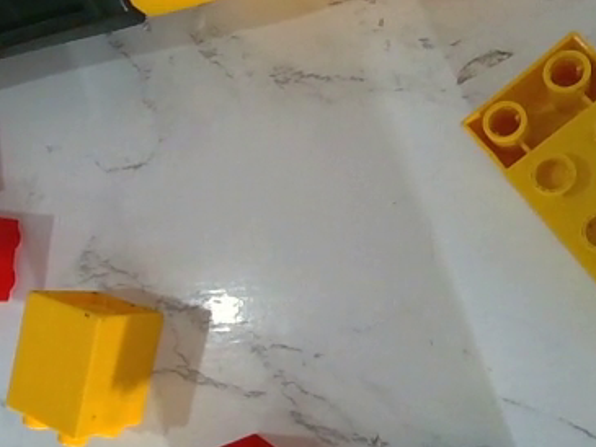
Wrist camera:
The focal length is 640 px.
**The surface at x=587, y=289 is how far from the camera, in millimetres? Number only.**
161

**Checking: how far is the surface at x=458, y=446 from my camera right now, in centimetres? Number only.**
16.9

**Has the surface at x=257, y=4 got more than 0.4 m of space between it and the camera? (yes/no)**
No.

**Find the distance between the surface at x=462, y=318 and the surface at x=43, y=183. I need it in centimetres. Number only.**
16.2

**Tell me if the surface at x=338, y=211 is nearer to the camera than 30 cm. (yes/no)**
Yes.

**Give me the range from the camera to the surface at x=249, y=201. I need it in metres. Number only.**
0.202

